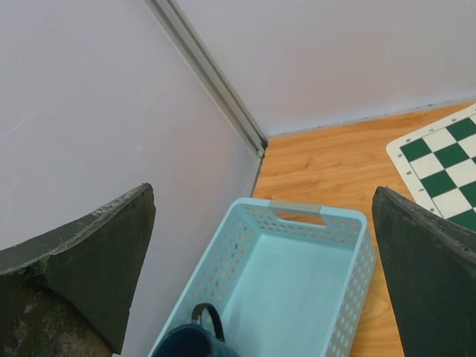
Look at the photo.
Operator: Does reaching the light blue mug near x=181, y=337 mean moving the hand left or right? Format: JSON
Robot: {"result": "left"}
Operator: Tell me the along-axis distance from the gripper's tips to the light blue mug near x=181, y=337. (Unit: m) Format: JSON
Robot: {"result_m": 0.028}
